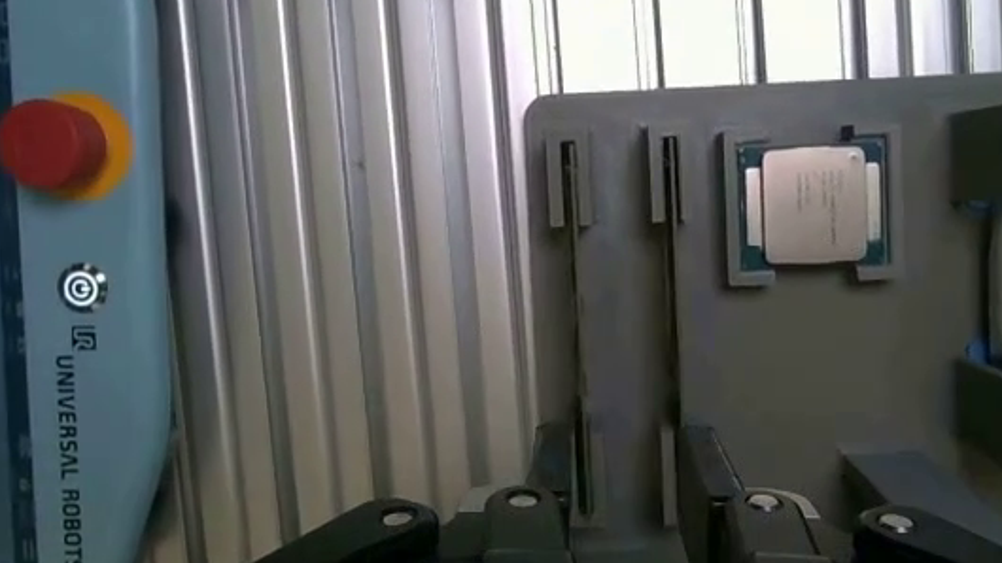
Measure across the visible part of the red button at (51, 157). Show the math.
Actual size ≈ 2.8 cm
Edge pixels: (51, 101), (51, 189)
Apparent size = 189 - 101 = 88 px
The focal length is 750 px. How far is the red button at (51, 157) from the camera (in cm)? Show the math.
Distance from the camera = focal length * actual size / apparent size = 750 * 2.8 / 88 = 23.9 cm
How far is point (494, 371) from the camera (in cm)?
29.5
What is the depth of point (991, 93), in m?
0.280
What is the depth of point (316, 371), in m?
0.298
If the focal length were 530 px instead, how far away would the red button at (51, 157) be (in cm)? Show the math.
Distance from the camera = focal length * actual size / apparent size = 530 * 2.8 / 88 = 16.9 cm
